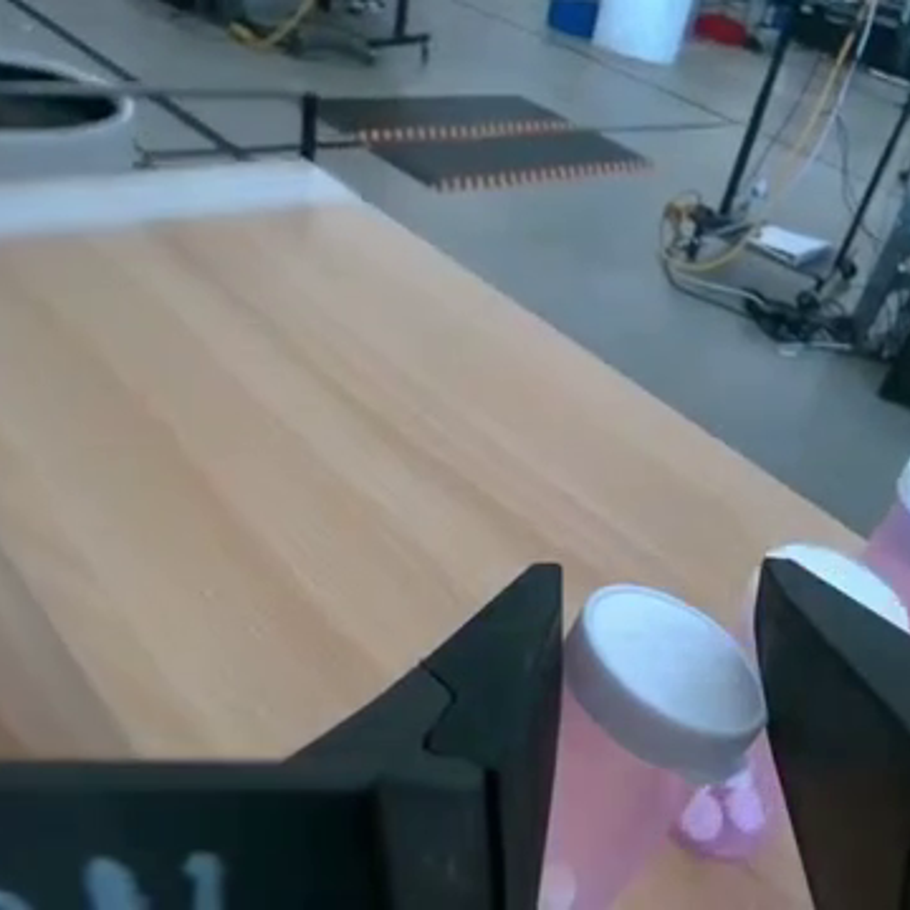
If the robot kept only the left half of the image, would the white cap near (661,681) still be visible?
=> no
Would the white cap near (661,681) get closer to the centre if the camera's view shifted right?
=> yes
